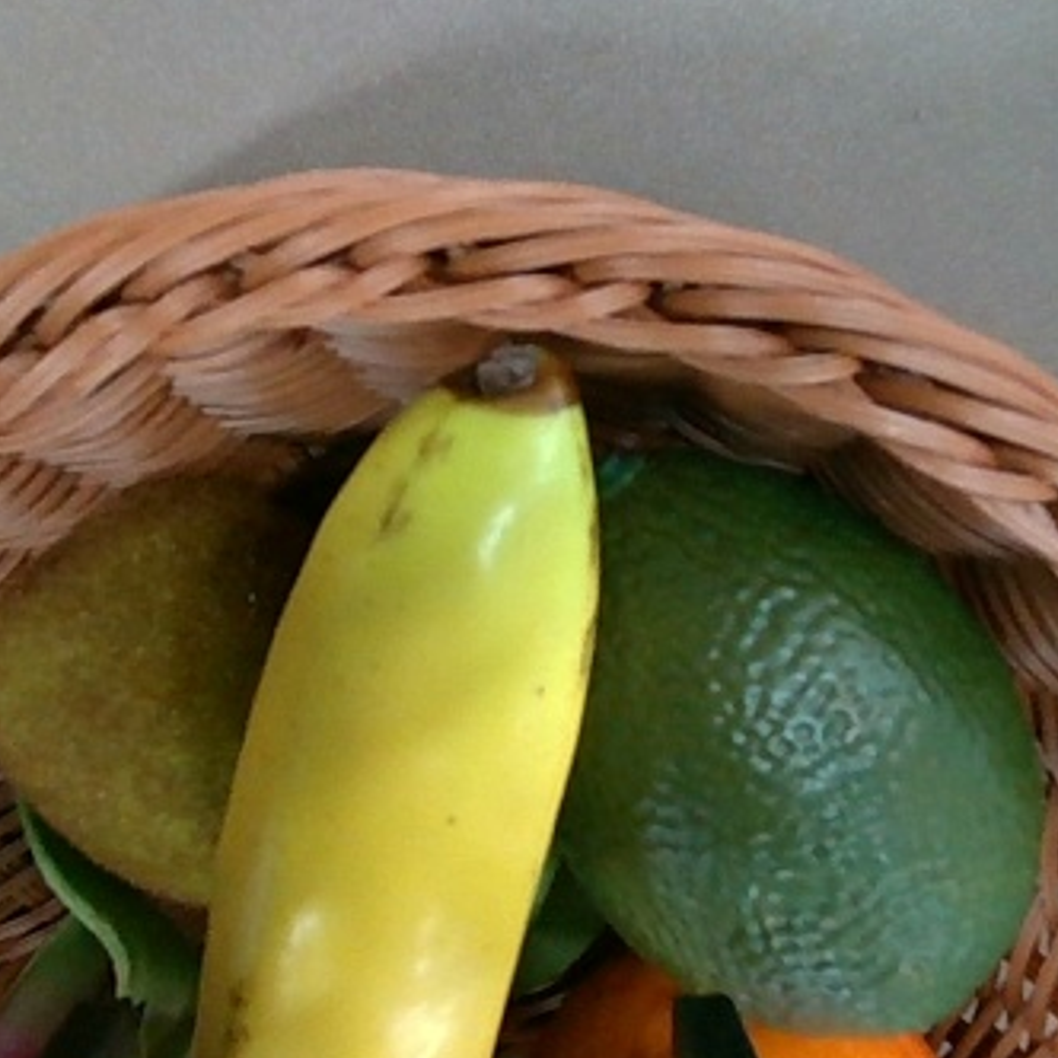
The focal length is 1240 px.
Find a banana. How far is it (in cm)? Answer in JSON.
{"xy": [403, 763], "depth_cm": 13.1}
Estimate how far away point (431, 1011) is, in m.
0.140
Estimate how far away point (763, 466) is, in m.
0.153
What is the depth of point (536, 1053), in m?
0.218
